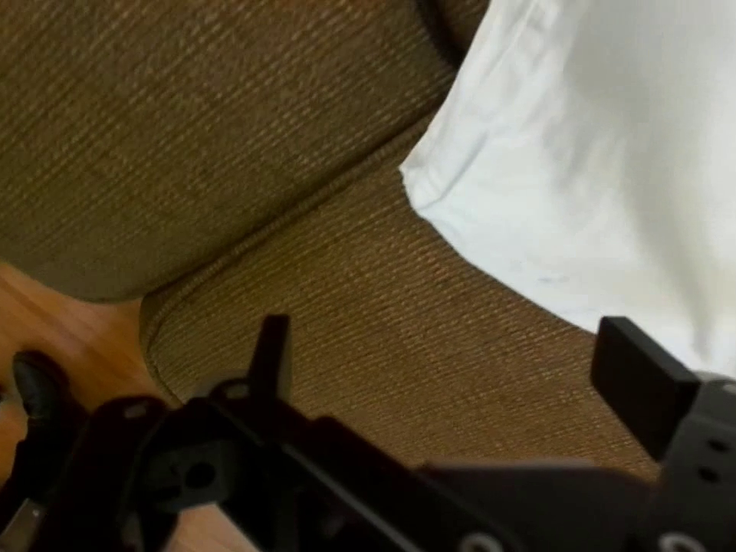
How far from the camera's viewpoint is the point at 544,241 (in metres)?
0.207

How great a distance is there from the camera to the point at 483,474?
9.5cm

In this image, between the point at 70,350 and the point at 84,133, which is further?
the point at 70,350

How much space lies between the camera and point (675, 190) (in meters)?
0.211

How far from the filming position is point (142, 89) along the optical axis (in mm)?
233

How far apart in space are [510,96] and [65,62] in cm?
17.9

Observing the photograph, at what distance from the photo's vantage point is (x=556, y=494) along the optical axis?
0.091 metres

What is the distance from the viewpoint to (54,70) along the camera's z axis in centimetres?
22.7

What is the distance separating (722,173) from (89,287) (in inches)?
12.59

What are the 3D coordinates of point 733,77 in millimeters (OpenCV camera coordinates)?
(123, -67, 198)

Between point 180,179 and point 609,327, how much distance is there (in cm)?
19.8

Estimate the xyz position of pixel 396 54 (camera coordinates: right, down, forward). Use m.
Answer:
(0.011, -0.089, 0.228)

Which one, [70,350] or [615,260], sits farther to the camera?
[70,350]

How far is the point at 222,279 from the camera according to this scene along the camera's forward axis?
1.010ft

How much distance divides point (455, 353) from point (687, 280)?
0.112 m

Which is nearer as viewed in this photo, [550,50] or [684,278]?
[550,50]

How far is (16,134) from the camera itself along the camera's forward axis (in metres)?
0.247

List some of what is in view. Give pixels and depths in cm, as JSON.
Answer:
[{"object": "towel", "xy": [645, 192], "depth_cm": 20.1}]
